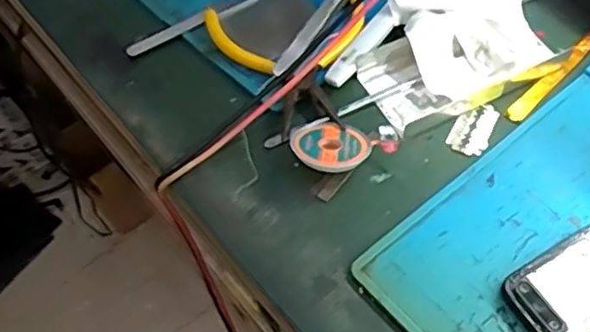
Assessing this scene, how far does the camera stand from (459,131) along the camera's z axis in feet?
1.247

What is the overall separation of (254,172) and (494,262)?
0.472 ft

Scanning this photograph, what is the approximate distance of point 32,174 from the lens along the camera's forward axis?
128.2cm

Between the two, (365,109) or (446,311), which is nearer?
(446,311)

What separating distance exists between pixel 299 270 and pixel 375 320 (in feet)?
0.163

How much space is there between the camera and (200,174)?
37.6cm

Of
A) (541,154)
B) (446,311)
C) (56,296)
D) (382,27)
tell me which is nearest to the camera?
(446,311)

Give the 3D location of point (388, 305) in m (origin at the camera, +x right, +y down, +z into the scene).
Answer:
(0.049, 0.072, 0.320)

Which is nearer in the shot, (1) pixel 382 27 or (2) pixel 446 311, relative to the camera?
(2) pixel 446 311

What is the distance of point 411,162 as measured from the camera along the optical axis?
0.371m

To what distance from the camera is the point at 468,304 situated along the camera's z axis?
0.317 meters

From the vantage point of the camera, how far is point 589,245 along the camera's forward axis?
12.64 inches

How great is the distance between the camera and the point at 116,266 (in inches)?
46.21

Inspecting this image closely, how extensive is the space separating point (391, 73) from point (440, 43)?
37mm

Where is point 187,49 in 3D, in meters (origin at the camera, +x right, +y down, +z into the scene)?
(-0.069, -0.076, 0.436)

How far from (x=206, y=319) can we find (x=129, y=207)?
241 mm

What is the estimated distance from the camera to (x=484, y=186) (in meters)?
0.356

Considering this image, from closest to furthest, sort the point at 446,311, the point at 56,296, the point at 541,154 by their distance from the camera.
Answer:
the point at 446,311
the point at 541,154
the point at 56,296

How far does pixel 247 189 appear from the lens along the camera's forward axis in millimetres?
365

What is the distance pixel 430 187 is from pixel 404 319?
3.23 inches

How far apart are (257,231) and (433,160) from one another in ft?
0.366

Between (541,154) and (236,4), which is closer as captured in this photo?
(541,154)

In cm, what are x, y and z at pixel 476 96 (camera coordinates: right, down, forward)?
(11.3, -4.2, 38.3)
